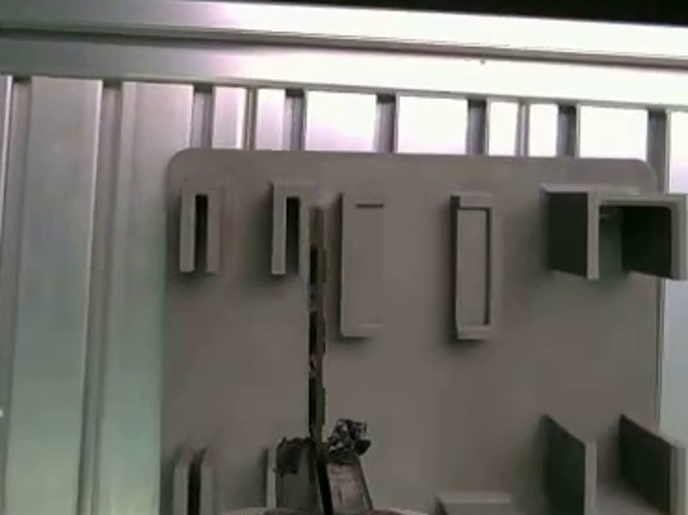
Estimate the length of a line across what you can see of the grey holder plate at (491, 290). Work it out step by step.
Actual span ≈ 20.7 cm
Edges: (166, 351), (656, 362)
Span in pixels = √((656 - 166)² + (362 - 351)²) = 490 px
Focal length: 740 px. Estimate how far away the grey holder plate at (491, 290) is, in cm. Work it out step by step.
Distance from the camera = focal length × actual span / span in pixels = 740 × 20.7 / 490 = 31.3 cm
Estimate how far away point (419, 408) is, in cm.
30.8
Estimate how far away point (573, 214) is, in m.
0.28
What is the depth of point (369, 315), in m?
0.30
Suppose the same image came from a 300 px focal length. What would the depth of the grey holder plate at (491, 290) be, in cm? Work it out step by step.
Distance from the camera = focal length × actual span / span in pixels = 300 × 20.7 / 490 = 12.7 cm
